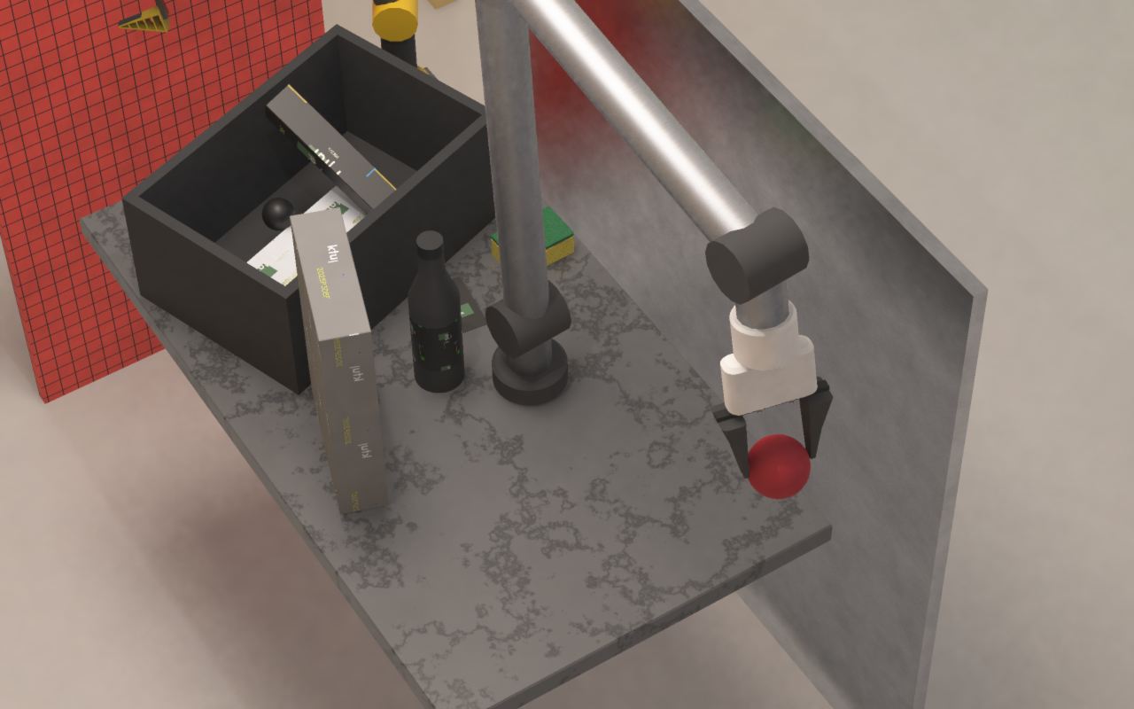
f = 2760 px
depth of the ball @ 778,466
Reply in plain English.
It's 9.1 ft away.

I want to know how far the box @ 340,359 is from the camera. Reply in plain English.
About 9.6 ft.

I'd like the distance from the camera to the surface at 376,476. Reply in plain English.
10.2 ft or so.

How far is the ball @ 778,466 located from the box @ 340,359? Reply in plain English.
My estimate is 1.6 ft.

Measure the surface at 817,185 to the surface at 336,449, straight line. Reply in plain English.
The distance is about 2.0 ft.

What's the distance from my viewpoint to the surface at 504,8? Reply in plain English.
9.3 ft or so.

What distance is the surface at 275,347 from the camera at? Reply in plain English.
The camera is 10.6 ft from the surface at 275,347.

